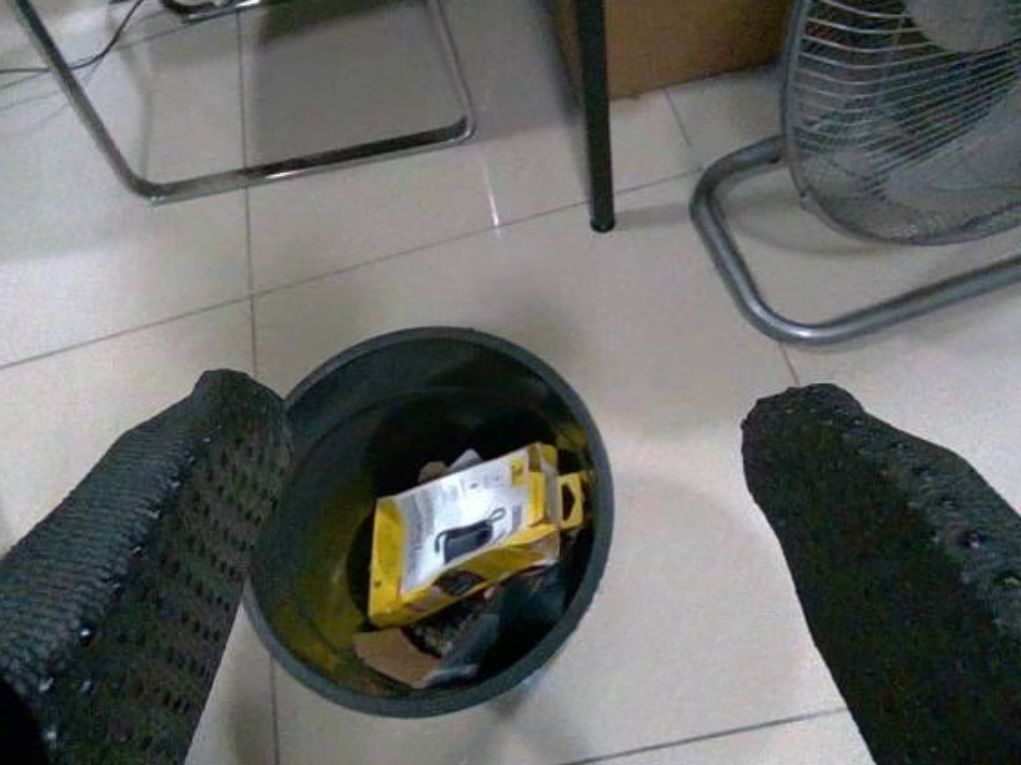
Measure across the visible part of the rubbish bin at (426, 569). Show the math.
Physical span ≈ 24.5 cm
Endpoints: (394, 714), (479, 333)
Span in the image = √((479 − 394)² + (714 − 333)²) = 390 px
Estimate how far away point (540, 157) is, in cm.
87.7
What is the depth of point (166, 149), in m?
1.007
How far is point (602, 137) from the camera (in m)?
0.703
